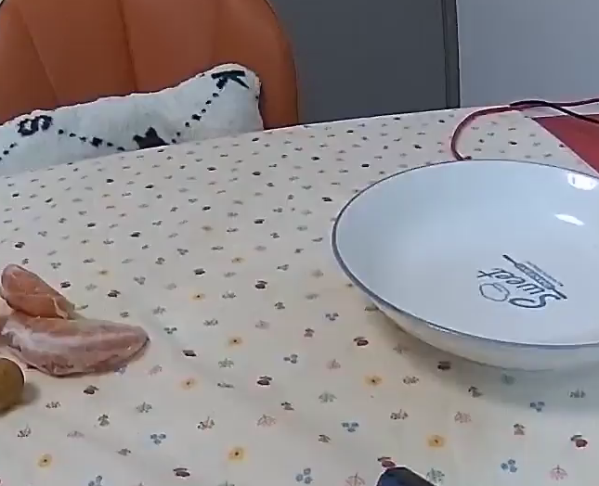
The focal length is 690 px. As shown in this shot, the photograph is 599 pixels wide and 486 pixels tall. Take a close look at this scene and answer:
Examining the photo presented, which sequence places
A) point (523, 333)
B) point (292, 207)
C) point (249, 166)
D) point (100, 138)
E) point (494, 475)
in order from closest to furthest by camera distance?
point (494, 475) → point (523, 333) → point (292, 207) → point (249, 166) → point (100, 138)

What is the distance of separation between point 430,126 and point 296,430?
41.2cm

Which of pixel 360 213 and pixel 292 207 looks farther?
pixel 292 207

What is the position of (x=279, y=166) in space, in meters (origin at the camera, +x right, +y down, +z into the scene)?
(-0.016, -0.064, 0.581)

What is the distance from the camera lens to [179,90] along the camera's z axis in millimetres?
983

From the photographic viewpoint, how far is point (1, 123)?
924 millimetres

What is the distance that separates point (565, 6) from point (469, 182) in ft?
3.82

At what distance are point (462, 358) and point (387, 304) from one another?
0.06 meters

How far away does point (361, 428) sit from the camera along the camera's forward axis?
0.30m

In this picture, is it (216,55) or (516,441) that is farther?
(216,55)

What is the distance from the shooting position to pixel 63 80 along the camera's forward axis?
3.265 feet

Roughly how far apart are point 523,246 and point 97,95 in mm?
782

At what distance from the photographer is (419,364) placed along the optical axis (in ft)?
1.11

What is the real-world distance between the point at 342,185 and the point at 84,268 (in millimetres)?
206

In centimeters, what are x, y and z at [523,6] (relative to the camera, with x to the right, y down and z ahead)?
(57.2, -58.1, 158.9)

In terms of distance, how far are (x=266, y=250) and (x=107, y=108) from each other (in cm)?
58.5

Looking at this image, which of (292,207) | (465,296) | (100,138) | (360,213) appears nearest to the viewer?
(465,296)

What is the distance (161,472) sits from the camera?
27.8 centimetres

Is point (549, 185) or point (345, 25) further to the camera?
point (345, 25)

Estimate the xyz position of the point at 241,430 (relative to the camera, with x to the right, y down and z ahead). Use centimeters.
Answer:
(-2.4, 8.4, 30.2)

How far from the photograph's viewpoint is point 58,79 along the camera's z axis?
0.99 m

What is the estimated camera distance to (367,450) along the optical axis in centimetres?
28.7

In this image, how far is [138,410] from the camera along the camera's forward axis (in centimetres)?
31.8
